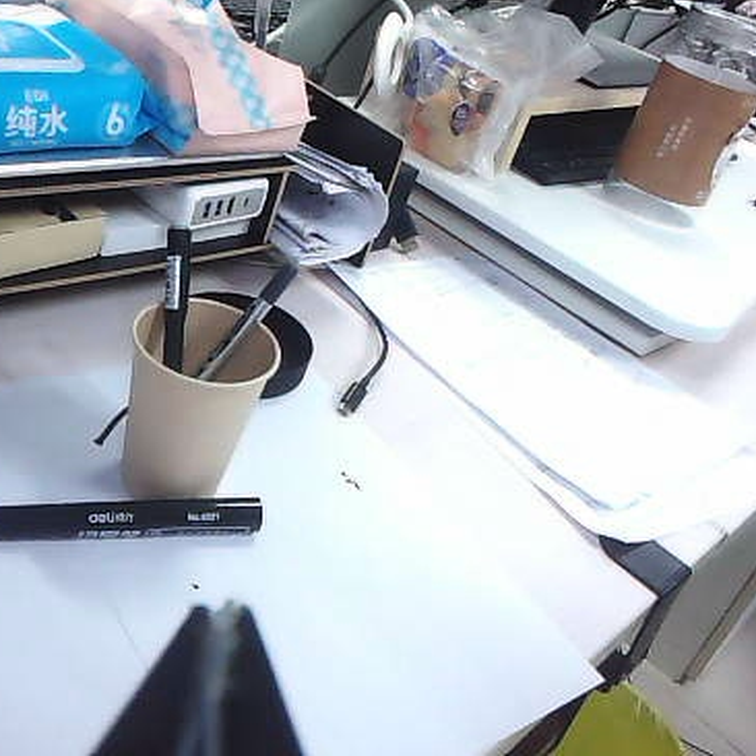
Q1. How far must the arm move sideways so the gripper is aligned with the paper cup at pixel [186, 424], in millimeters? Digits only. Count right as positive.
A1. -56

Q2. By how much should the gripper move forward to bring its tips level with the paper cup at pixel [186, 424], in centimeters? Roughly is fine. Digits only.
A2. 29

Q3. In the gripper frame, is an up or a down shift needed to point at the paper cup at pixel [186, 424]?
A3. down

